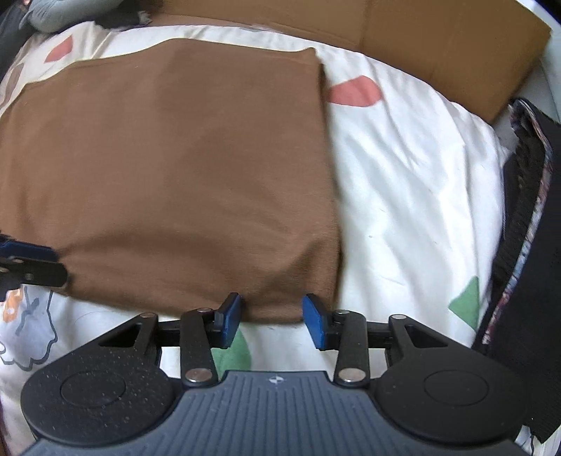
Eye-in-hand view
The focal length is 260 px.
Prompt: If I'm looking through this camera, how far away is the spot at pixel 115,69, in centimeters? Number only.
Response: 27.6

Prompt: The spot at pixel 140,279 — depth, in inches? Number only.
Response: 6.3

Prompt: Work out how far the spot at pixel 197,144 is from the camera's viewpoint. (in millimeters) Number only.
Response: 209

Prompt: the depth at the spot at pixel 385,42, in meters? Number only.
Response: 0.292

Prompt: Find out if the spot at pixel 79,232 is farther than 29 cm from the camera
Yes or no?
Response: no

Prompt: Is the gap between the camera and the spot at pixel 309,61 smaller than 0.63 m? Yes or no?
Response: yes

